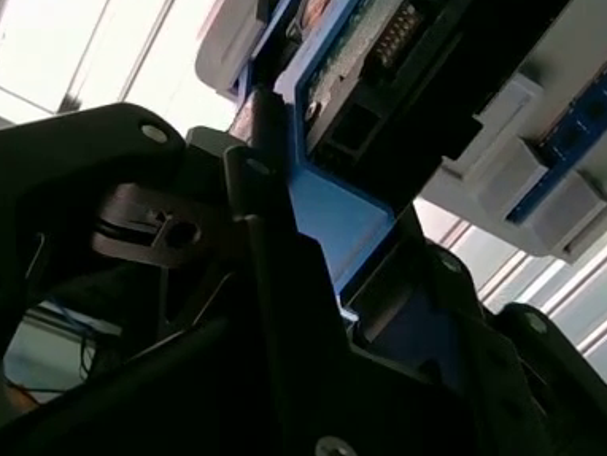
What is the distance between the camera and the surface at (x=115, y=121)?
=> 10.7cm
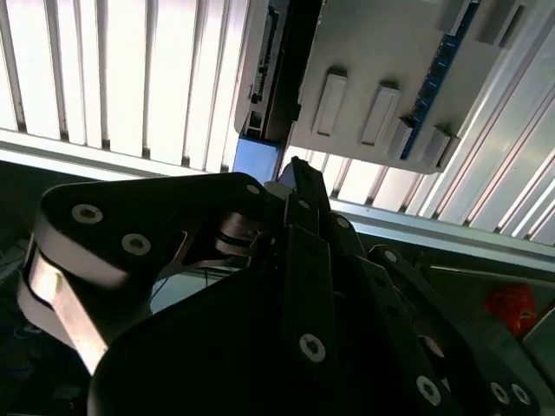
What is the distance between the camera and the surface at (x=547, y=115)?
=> 31.5cm
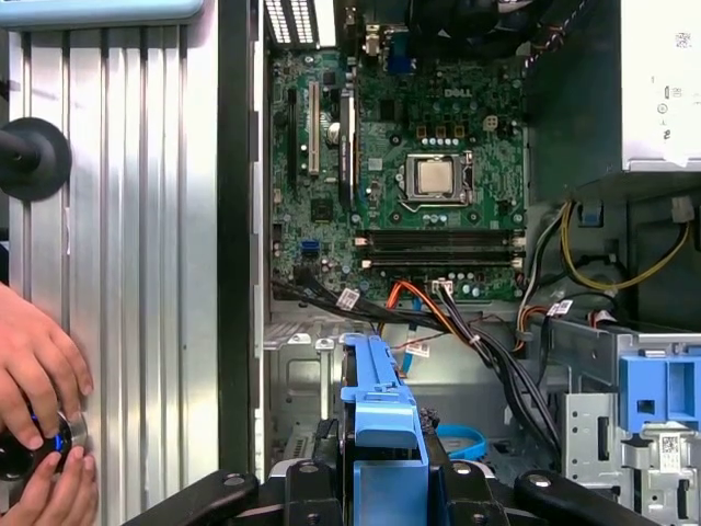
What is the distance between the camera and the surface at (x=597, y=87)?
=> 30.7cm
